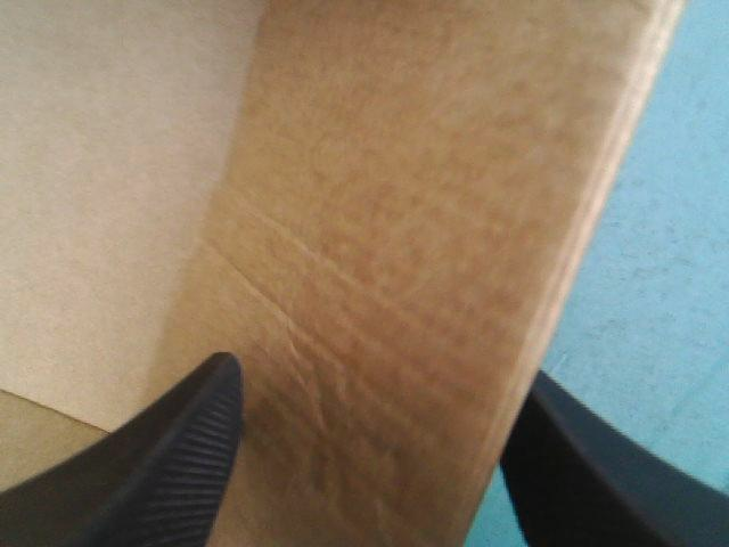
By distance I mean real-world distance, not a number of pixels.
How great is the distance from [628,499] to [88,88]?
212 millimetres

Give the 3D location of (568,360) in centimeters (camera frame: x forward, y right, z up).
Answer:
(20.0, 7.3, -4.0)

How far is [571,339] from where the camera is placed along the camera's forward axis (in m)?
0.199

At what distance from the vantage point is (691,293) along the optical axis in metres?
0.194

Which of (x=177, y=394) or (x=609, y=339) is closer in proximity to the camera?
(x=177, y=394)

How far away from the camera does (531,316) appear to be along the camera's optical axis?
99 mm

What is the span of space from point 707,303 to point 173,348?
18.8 cm

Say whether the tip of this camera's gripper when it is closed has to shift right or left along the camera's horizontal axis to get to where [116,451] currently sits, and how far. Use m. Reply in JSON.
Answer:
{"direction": "left", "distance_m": 0.036}

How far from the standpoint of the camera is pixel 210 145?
0.204m

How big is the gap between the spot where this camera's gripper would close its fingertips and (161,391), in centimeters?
11.6

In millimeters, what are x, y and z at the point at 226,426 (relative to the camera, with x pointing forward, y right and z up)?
(110, -27, -35)

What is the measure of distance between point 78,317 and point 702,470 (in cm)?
23.2

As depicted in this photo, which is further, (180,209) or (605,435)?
(180,209)

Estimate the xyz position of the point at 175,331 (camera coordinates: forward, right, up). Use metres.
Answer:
(0.208, -0.069, -0.031)

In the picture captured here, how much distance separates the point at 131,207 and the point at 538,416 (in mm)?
167

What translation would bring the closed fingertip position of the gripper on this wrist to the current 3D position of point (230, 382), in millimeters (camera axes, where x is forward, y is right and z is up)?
(-11, -28, 5)

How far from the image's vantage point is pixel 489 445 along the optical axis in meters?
0.105

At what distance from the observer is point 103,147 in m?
0.209

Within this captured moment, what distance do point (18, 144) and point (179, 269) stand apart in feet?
0.252

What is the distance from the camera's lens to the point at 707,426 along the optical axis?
19.7 centimetres

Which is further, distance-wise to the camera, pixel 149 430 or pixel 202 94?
pixel 202 94

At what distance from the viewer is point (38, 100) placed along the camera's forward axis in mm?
210

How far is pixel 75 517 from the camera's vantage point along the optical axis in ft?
0.207

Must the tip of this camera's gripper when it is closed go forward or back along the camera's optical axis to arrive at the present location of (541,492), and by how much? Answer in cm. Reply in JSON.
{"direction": "back", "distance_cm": 2.6}

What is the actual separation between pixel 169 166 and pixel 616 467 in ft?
0.579
